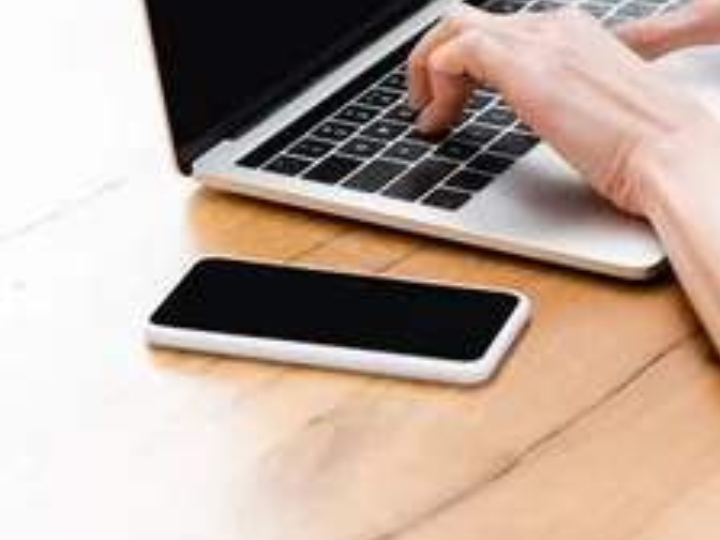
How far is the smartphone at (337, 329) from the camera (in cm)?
119.0
